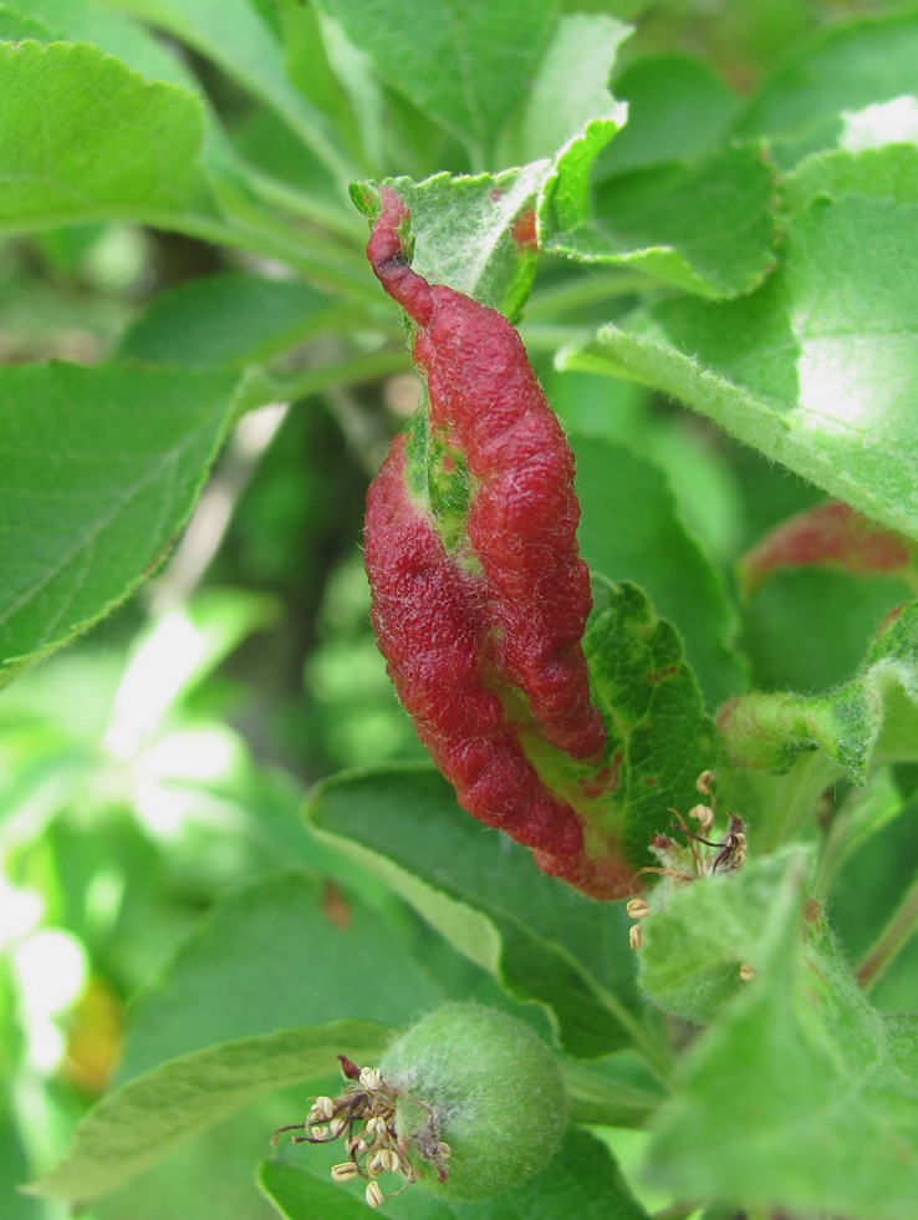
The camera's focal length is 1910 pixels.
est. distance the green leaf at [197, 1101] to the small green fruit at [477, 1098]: 32mm.
